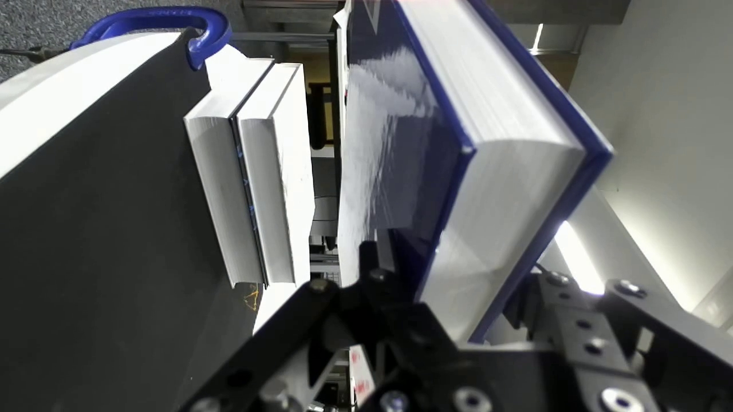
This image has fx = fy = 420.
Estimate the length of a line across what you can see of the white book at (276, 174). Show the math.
True span ≈ 24.8 cm
Endpoints: (268, 72), (285, 281)
Span in pixels = sqrt((285 - 268)^2 + (281 - 72)^2) = 210 px
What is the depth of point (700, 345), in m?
0.098
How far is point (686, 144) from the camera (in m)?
2.188
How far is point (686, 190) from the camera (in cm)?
218.5
